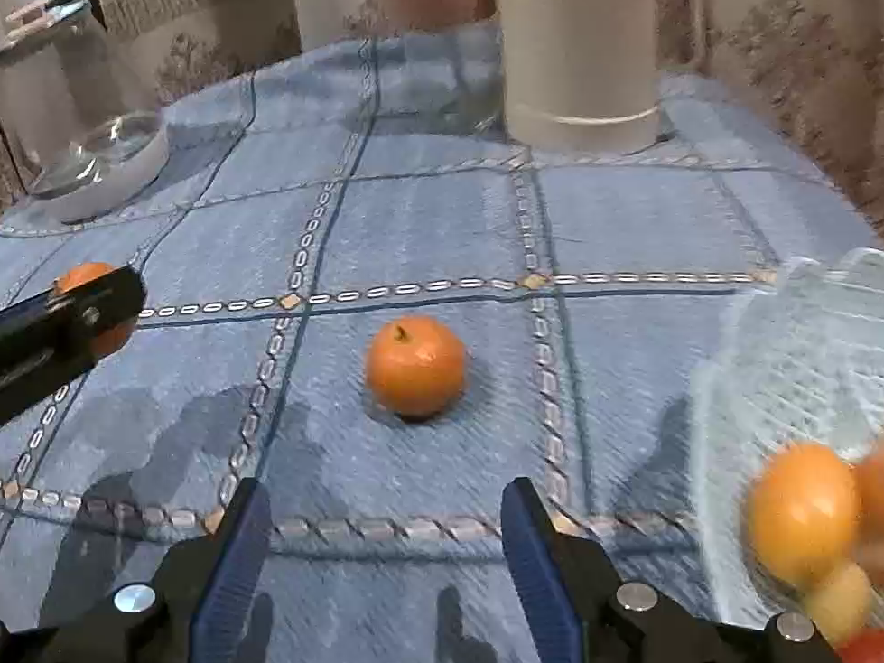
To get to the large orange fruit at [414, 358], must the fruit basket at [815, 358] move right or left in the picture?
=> left
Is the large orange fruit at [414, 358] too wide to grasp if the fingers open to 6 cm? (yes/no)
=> no
